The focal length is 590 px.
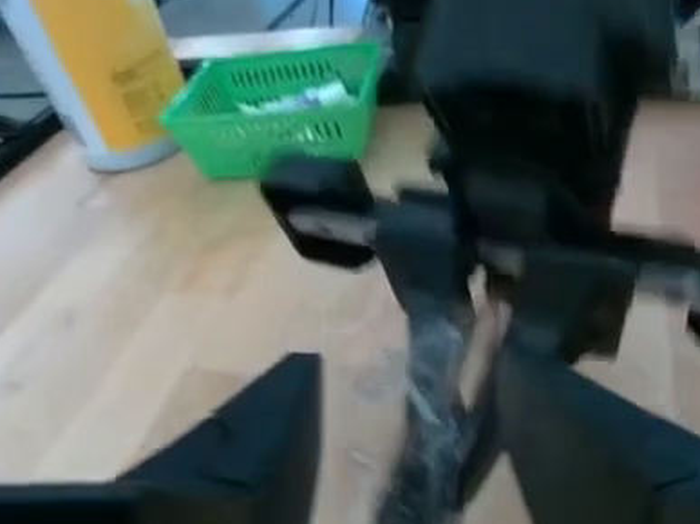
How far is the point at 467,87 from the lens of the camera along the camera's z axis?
137 mm

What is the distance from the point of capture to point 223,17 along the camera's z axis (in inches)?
145.32

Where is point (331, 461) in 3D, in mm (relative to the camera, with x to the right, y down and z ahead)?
(-8, 87, 255)

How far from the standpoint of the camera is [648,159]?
1.209 ft

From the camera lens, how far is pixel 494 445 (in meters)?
0.16

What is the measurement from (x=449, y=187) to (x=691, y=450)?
4.82 inches

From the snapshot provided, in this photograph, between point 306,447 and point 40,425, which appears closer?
point 306,447

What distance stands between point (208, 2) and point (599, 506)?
4440 millimetres

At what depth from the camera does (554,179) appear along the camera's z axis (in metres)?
0.16

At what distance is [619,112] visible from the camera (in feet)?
0.47

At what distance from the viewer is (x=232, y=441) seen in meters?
0.07

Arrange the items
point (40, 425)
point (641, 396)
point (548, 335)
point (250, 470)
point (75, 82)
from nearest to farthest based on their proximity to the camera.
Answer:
point (250, 470) → point (548, 335) → point (641, 396) → point (40, 425) → point (75, 82)

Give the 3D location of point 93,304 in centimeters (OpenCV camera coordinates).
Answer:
(-16.2, 2.7, 37.0)

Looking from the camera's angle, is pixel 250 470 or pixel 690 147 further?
pixel 690 147

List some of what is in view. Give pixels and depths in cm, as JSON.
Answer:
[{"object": "bag", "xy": [429, 400], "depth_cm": 15.0}]

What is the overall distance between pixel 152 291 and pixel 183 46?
456 mm

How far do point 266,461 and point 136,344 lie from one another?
29.4 cm

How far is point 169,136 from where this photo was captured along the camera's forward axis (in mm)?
493
